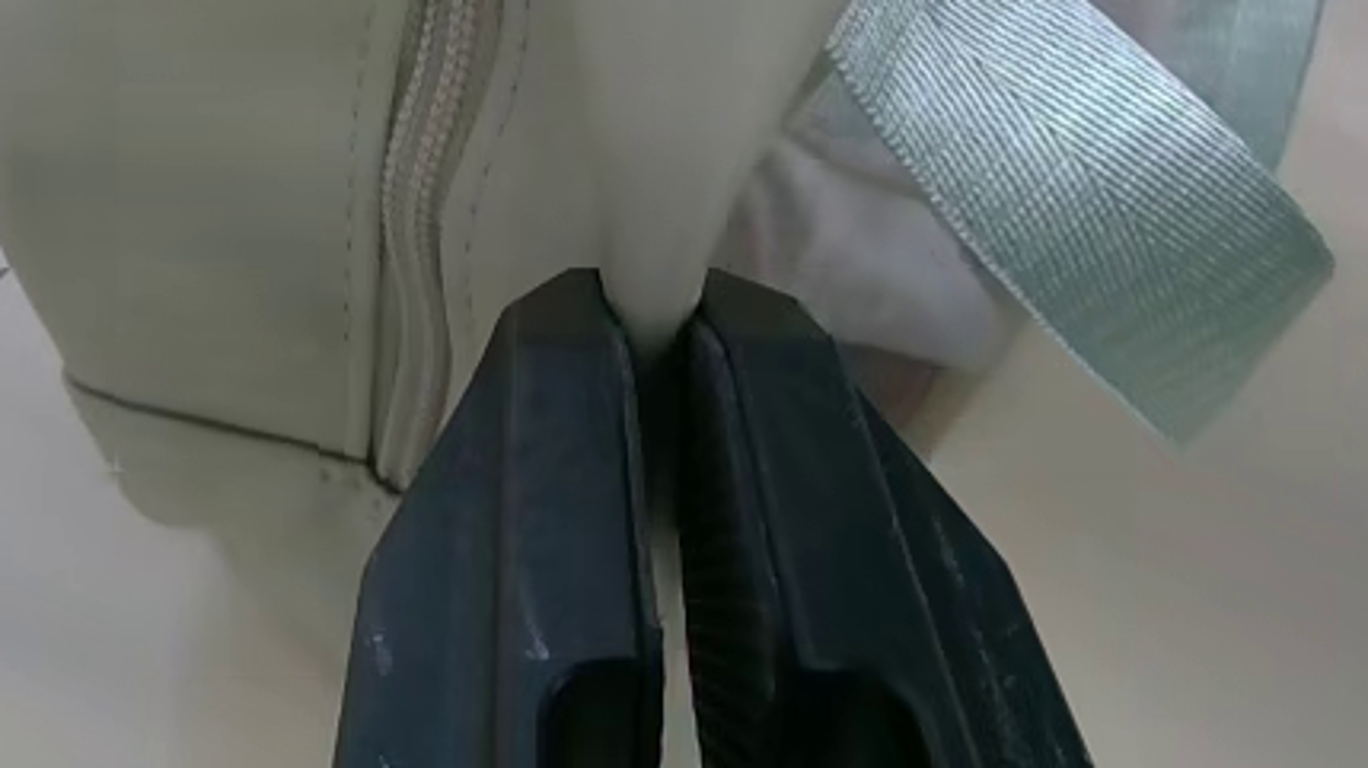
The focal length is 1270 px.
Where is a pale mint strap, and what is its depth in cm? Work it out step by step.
Pixel: (1085, 176)
Opposite edges: (970, 250), (1155, 65)
Size in the image = √((1155 − 970)² + (250 − 65)²) = 262 px
Physical size ≈ 2.1 cm
Depth = focal length × physical size / size in the image = 1270 × 2.1 / 262 = 10.2 cm
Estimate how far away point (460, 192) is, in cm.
11.1
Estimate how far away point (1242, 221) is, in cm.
10.7
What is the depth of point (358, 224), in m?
0.117
